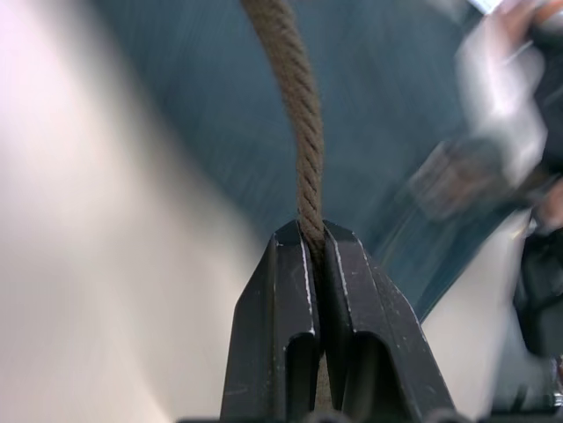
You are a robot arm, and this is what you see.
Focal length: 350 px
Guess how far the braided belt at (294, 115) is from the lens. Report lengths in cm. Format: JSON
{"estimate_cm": 7.6}
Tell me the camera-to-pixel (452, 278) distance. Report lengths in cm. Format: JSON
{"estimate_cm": 23.9}
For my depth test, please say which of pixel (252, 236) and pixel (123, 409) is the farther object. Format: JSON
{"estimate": "pixel (252, 236)"}
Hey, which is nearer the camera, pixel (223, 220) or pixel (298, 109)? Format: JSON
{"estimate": "pixel (298, 109)"}
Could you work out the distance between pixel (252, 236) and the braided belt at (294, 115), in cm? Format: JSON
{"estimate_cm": 8.3}
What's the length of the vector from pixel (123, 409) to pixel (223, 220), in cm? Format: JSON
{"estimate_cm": 7.4}
